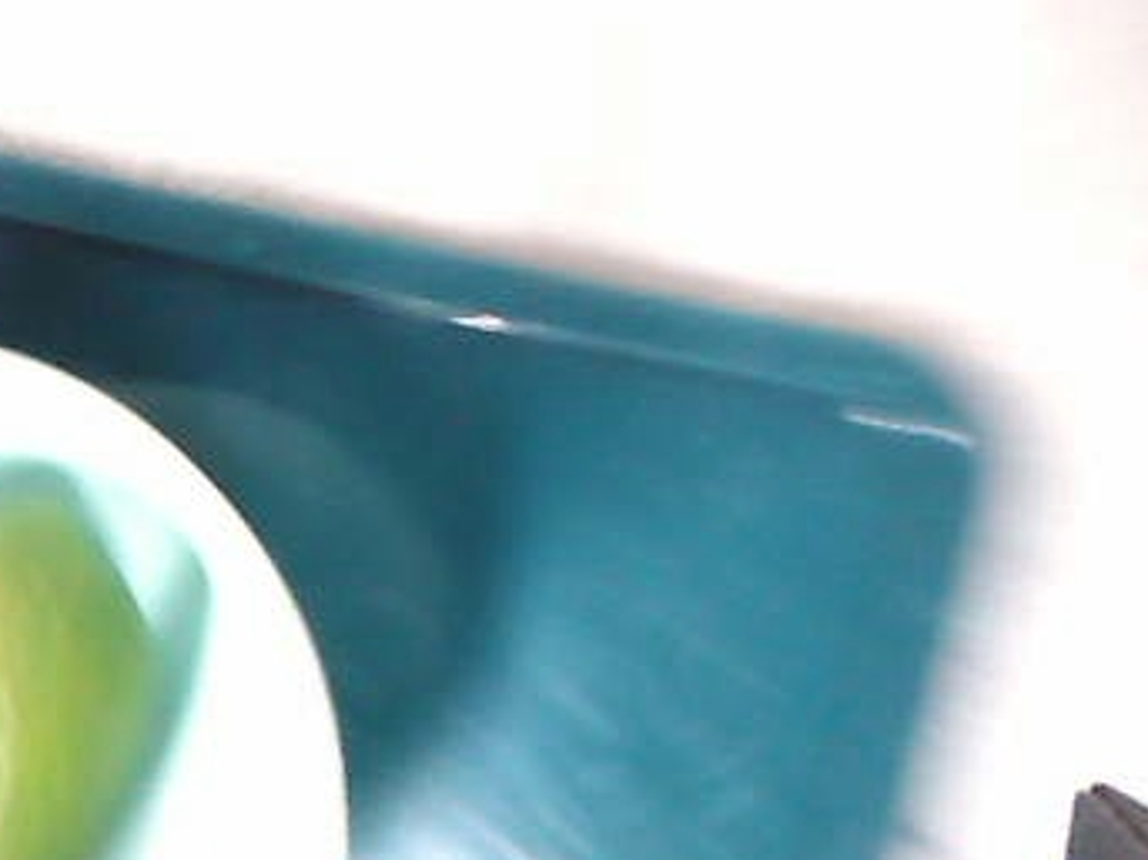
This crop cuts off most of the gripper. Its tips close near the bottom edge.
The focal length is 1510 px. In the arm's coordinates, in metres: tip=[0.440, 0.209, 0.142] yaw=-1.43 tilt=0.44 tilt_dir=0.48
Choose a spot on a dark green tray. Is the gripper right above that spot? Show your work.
Dark green tray: at (614, 547)
Spot straight below the gripper: (623, 697)
Error right in the picture ≈ -0.002 m
Error up in the picture ≈ 0.023 m
Picture right, in the arm's axes = (cos(yaw), sin(yaw)) = (cos(-1.43), sin(-1.43)) = (0.140, -0.990)
Picture up, in the arm's axes = (-sin(yaw), cos(yaw)) = (0.990, 0.140)
Move = error right * picture right + error up * picture up = -0.002 * (0.140, -0.990) + 0.023 * (0.990, 0.140) = (0.022, 0.005) m
Target = tip + move = (0.440, 0.209) + (0.022, 0.005) = (0.462, 0.214) m
Length of the move = sqrt(0.022^2 + 0.005^2) = 0.023 m
Lined up (within 0.02 m)? 0.023 >= 0.02, so no
